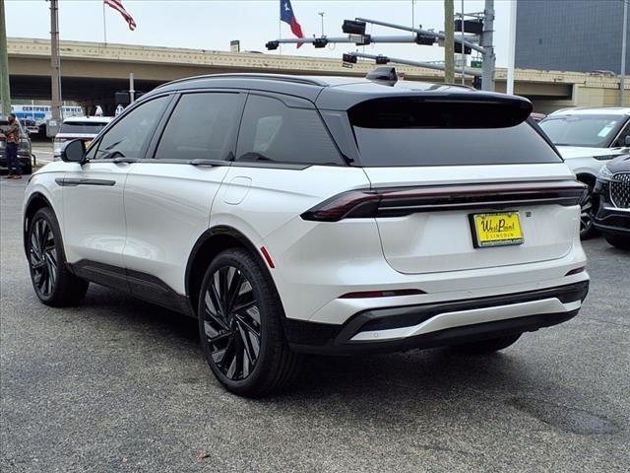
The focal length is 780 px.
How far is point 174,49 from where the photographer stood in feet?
192

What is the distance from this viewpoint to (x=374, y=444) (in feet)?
11.6

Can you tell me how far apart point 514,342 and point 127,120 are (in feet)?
10.1

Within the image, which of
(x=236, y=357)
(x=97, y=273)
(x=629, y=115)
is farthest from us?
(x=629, y=115)

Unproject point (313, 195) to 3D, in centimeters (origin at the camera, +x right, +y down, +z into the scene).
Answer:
(-1, -19, 364)

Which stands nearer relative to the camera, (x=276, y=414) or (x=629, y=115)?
(x=276, y=414)

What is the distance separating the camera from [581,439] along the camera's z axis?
11.9ft

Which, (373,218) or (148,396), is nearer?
(373,218)

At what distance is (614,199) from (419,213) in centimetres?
623

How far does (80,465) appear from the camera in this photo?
336 centimetres

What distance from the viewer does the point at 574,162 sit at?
1062 cm

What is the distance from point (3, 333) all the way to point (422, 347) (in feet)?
10.8

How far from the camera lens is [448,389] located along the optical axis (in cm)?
431

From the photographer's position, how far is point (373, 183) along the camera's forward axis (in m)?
3.53

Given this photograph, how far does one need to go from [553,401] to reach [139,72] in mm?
58193

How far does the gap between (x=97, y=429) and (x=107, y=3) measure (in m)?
32.7

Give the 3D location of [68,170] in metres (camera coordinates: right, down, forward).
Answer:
(-1.88, -0.50, 5.96)

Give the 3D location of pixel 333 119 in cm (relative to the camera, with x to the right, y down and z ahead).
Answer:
(9, -57, 382)

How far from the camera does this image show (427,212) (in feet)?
11.9

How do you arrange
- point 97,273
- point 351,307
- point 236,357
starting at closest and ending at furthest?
1. point 351,307
2. point 236,357
3. point 97,273

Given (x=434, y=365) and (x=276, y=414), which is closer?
(x=276, y=414)

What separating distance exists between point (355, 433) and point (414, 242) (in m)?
0.94

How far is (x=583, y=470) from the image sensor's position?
130 inches
